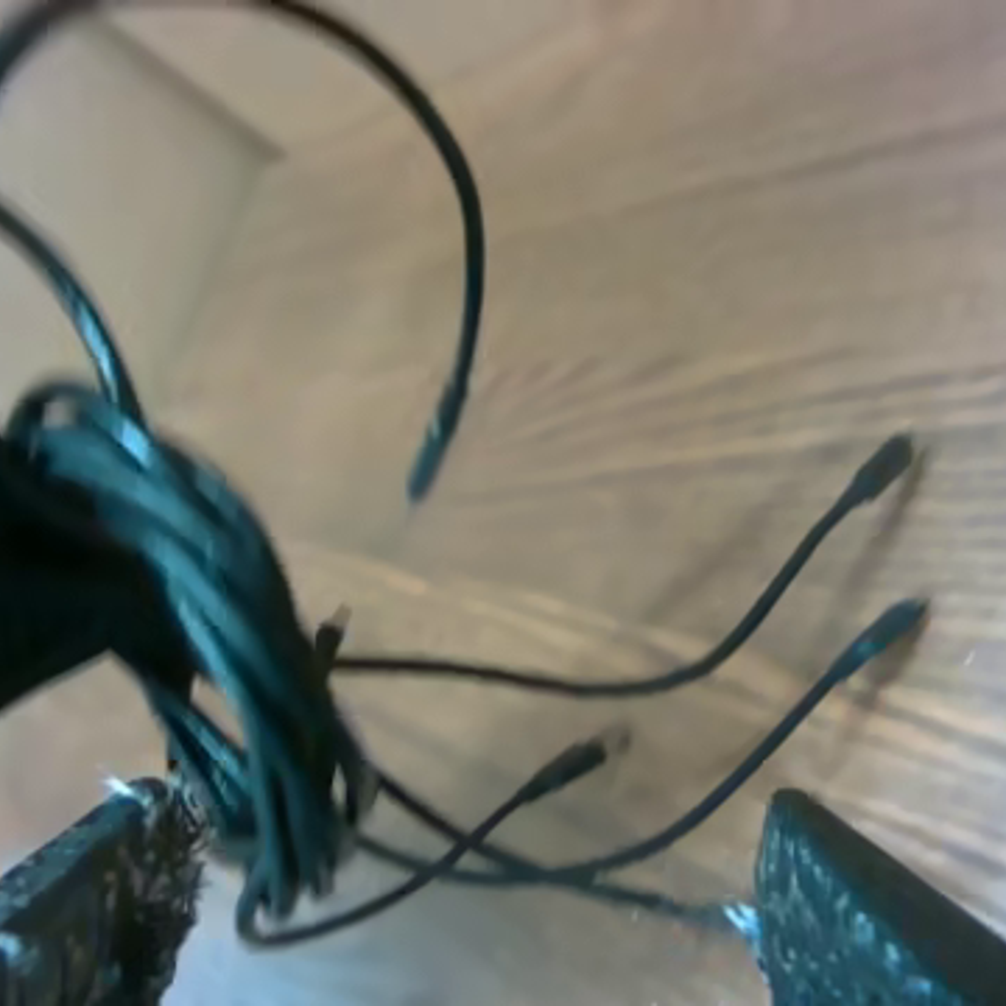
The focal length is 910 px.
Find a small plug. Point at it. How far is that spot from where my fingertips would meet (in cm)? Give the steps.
Where the fingertips would meet: at (485, 831), depth ≈ 9.5 cm
Small plug: at (895, 456), depth ≈ 30.1 cm
Forward = object depth - fingertip depth = 30.1 - 9.5 = 20.6 cm
Right of the fingertips ≈ 13.6 cm
Down from the fingertips ≈ -4.9 cm
Total distance = √(forward² + right² + down²) = √(20.6² + 13.6² + (-4.9)²) = 25.2 cm
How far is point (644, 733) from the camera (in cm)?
33.4
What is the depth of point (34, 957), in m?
0.06
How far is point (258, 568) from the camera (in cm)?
13.6
